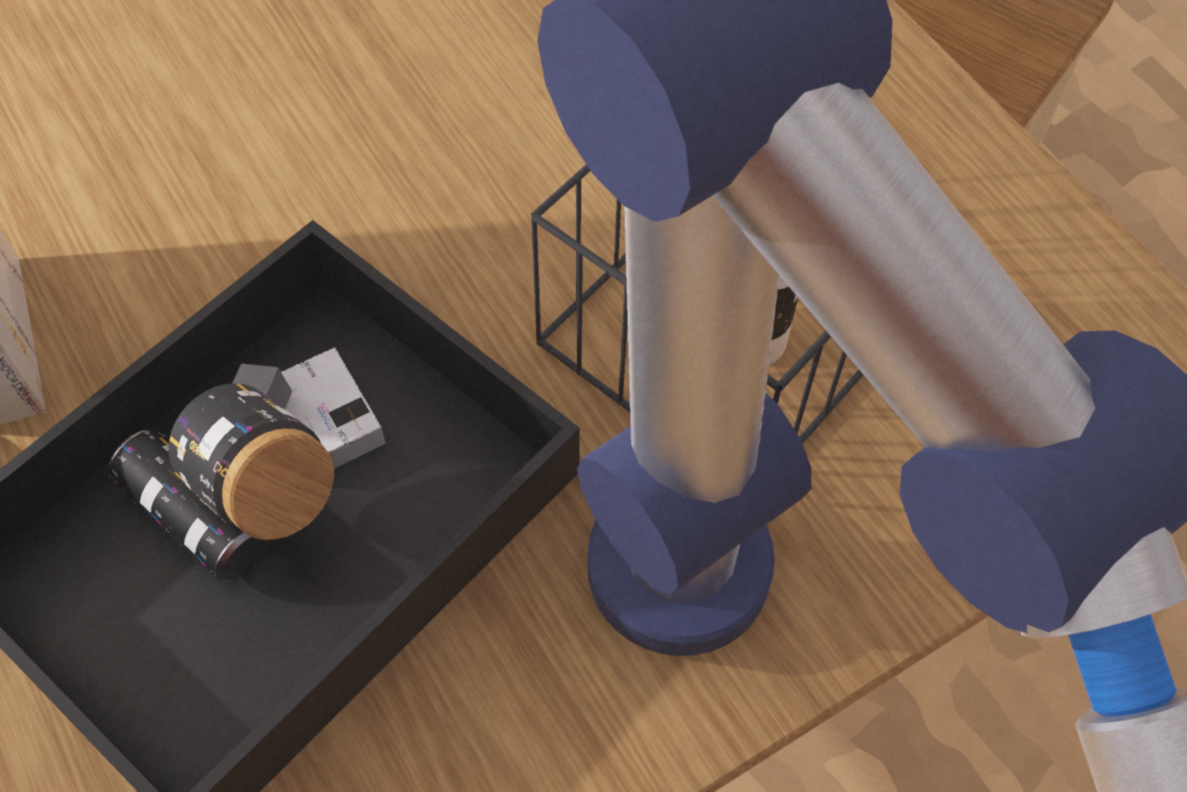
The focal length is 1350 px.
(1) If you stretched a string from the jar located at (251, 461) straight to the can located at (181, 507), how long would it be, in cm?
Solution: 12.4
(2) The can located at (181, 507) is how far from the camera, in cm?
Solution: 102.0
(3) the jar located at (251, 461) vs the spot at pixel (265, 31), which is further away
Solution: spot at pixel (265, 31)
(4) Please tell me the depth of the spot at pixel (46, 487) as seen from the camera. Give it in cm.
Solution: 105.3
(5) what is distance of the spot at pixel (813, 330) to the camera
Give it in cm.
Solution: 117.4
